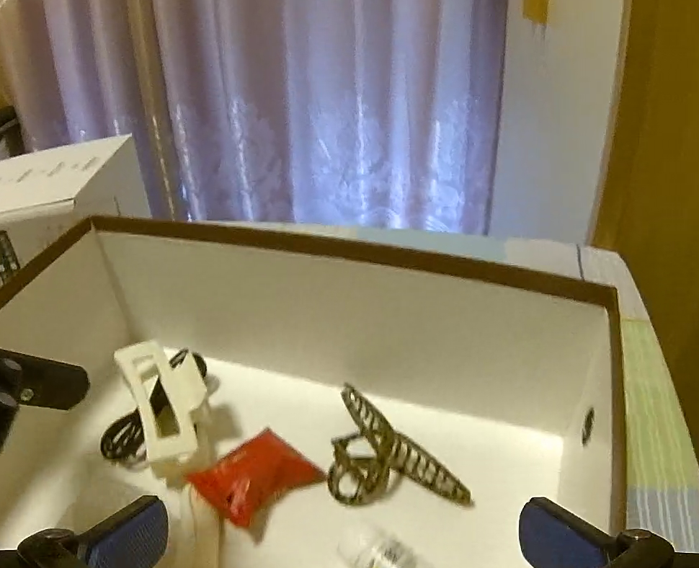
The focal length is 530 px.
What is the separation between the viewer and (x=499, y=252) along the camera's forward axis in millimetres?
503

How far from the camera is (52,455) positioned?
0.32m

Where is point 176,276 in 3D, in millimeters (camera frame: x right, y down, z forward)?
(-116, -7, 350)

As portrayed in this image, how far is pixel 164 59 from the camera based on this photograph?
1246 millimetres

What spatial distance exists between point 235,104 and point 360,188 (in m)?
0.40

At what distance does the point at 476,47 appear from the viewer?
117.0 centimetres

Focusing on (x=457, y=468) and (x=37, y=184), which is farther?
(x=37, y=184)

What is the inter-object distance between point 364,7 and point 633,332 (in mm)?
1048

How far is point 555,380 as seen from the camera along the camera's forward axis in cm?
29.2

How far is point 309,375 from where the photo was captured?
36.2 centimetres

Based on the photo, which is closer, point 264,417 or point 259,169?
point 264,417

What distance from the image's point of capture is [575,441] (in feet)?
0.90

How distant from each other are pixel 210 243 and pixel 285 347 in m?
0.09

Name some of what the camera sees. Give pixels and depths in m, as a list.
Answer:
- red packet [256, 476]: 0.279 m
- white printed carton [43, 184]: 0.371 m

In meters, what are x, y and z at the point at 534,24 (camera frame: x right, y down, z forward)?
(0.303, -0.443, 0.793)

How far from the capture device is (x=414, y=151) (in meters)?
1.36

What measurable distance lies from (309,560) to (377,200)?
4.150 ft

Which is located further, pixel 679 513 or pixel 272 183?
pixel 272 183
